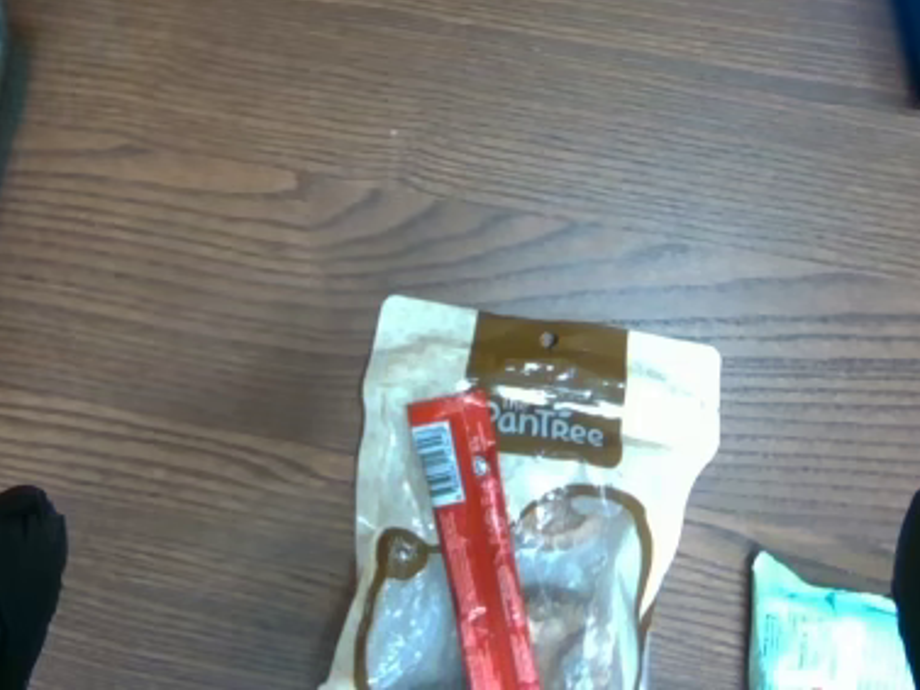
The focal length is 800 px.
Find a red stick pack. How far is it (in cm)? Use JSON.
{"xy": [452, 442], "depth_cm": 32.3}
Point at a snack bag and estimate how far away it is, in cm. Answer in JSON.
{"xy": [603, 393], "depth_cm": 34.2}
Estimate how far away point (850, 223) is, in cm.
37.6
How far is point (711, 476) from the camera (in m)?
0.355
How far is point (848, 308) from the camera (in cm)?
36.9
